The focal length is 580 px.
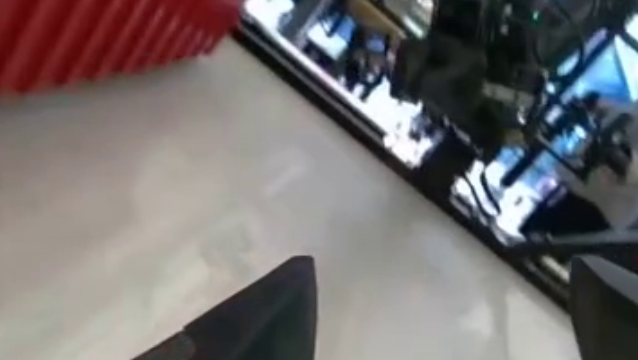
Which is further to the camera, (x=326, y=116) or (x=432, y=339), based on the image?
(x=326, y=116)

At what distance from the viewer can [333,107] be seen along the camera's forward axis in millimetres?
781

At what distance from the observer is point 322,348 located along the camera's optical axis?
389 mm

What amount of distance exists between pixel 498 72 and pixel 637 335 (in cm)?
49.4

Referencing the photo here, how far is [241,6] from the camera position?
596 millimetres

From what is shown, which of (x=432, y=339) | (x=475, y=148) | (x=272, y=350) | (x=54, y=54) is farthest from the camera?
(x=475, y=148)

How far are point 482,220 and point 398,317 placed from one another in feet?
1.076

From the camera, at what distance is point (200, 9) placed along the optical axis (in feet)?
1.668

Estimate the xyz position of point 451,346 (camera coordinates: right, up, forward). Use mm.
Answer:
(117, -146, 500)

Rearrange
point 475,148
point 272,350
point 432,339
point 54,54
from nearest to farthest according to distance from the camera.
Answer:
point 272,350 → point 54,54 → point 432,339 → point 475,148

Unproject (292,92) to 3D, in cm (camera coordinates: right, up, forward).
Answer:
(-3.3, 11.4, 77.3)

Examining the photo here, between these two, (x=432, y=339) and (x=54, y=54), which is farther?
(x=432, y=339)

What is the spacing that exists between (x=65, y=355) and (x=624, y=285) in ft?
0.818

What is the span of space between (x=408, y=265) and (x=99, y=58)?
0.333 meters

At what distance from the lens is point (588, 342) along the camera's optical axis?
9.2 cm

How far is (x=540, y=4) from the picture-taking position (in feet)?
1.772

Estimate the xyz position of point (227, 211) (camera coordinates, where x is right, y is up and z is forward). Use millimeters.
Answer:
(-67, -24, 450)

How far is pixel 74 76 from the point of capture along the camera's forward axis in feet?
1.290

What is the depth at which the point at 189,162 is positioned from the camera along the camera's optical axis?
47.3 cm

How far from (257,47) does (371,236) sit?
347mm

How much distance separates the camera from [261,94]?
0.697 metres

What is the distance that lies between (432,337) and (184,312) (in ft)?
0.792

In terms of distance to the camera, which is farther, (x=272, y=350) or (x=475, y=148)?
(x=475, y=148)
